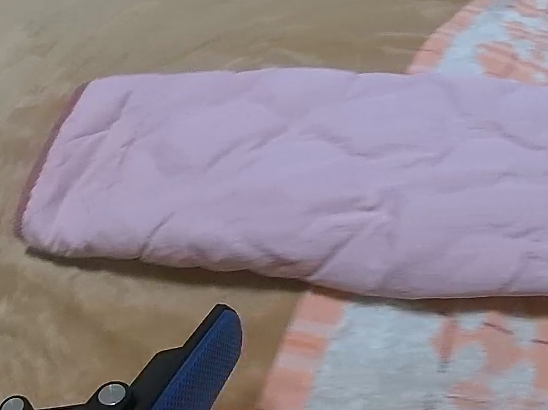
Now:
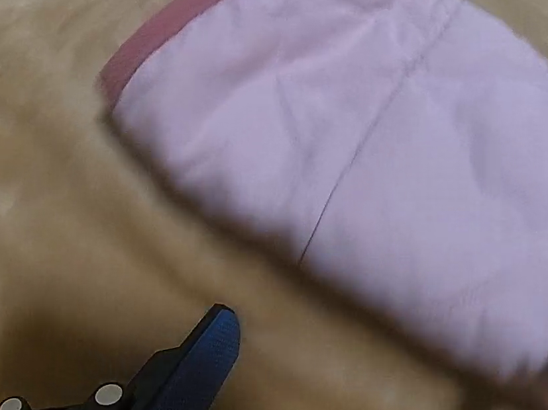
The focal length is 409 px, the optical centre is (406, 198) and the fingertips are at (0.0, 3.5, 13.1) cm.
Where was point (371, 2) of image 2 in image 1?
[106, 123]
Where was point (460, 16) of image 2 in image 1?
[160, 91]
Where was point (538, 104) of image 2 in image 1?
[205, 109]
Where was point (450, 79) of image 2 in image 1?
[150, 135]
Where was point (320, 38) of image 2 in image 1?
[86, 159]
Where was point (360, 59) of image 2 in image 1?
[104, 156]
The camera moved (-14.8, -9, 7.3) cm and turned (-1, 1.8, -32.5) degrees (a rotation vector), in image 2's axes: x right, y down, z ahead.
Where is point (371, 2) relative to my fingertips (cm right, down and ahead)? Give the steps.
In image 1: (106, 123)
Lens distortion: too large to triangulate
Depth ≈ 16.2 cm
Right of the camera ≈ -1.5 cm
Down from the camera ≈ -8.5 cm
From the fingertips = (right, down, depth) − fingertips = (-1.5, -8.5, 16.2) − (0.0, 3.5, 13.1) = (-1.5, -12.0, 3.1) cm
Is that point where the fingertips would close? no
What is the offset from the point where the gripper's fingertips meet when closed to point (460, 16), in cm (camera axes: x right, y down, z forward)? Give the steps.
In image 1: (160, 91)
Lens distortion: too large to triangulate
Depth ≈ 18.6 cm
Right of the camera ≈ 2.7 cm
Down from the camera ≈ -9.0 cm
From the fingertips = (right, down, depth) − fingertips = (2.7, -9.0, 18.6) − (0.0, 3.5, 13.1) = (2.7, -12.5, 5.5) cm
Is that point where the fingertips would close? no
